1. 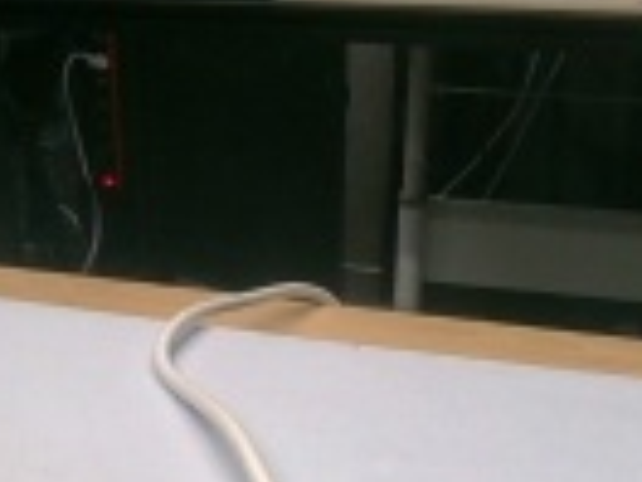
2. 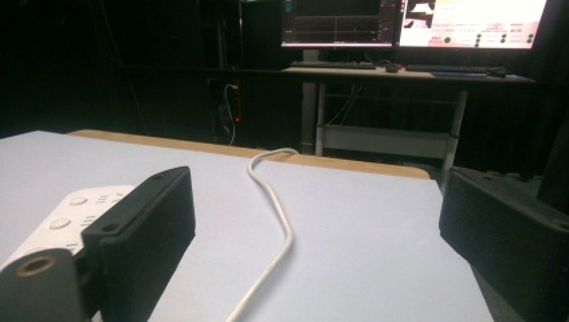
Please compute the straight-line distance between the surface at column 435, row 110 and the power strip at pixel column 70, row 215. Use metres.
About 2.15 meters
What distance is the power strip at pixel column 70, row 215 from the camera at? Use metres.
About 0.28 meters
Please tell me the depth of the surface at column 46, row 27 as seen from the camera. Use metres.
About 1.22 meters
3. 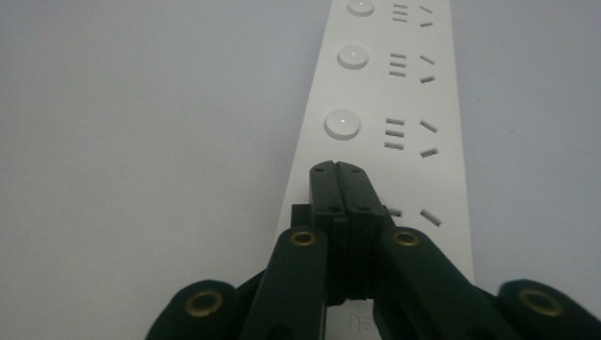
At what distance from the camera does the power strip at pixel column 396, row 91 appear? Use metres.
About 0.15 meters
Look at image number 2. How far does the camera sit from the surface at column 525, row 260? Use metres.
About 0.06 meters
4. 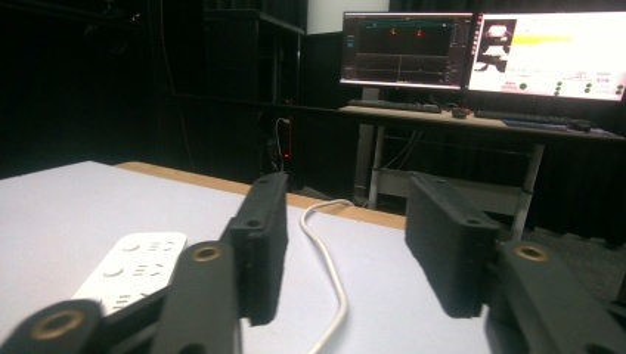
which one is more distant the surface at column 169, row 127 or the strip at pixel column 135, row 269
The surface at column 169, row 127
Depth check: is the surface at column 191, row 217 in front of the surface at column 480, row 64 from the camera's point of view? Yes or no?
Yes
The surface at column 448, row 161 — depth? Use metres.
About 2.10 meters
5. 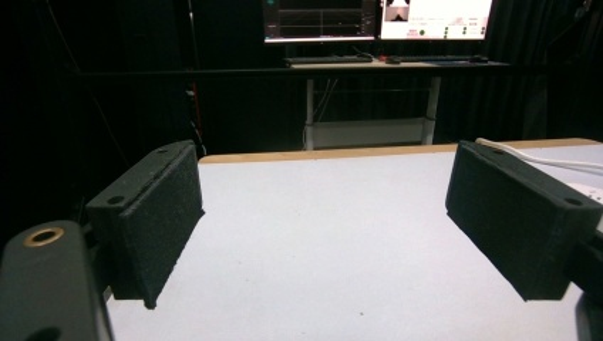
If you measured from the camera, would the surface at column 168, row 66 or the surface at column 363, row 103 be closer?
The surface at column 168, row 66
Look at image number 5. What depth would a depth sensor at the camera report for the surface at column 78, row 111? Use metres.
About 1.14 meters
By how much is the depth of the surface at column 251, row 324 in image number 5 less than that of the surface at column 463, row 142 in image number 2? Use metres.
1.88 meters
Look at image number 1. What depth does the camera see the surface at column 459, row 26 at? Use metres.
About 1.19 meters
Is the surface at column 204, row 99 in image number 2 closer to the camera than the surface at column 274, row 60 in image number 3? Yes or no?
No
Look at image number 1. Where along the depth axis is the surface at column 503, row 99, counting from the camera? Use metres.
About 2.20 meters
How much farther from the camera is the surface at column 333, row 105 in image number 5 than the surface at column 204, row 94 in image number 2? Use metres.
0.52 meters
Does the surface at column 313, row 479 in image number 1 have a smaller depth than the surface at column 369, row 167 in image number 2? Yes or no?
Yes
